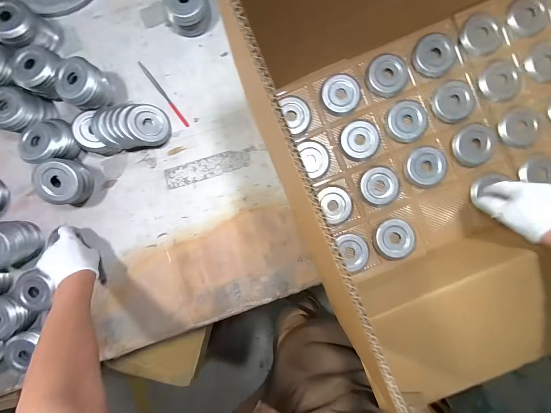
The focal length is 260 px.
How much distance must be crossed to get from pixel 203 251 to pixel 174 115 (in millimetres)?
303

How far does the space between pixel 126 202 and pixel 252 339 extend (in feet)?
3.411

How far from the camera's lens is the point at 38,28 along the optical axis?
55.6 centimetres

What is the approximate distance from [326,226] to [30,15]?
764mm

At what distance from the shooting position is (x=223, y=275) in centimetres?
56.3

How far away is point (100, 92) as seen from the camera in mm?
528

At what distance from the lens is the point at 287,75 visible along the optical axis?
85.6 centimetres

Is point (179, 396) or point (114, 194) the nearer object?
point (114, 194)

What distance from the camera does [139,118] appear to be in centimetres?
53.9

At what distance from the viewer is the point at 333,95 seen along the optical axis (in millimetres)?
536

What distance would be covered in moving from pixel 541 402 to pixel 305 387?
174.3 cm

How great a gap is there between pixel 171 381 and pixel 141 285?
0.408 metres

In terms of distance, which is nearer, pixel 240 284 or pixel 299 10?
pixel 240 284

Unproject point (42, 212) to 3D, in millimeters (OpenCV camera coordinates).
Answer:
(-510, 14, 571)

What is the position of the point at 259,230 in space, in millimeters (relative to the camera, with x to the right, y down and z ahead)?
(-35, 53, 563)

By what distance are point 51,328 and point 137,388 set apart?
130.8cm

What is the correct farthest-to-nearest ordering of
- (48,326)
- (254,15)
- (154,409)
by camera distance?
(154,409) → (254,15) → (48,326)

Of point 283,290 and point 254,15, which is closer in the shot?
point 283,290

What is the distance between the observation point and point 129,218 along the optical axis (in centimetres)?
57.6

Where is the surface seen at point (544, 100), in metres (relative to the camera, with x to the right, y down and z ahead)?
(0.580, -0.228, 0.562)

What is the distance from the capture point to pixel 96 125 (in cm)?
52.3

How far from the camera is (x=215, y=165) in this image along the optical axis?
1.865 feet

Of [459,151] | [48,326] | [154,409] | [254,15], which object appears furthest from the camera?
[154,409]
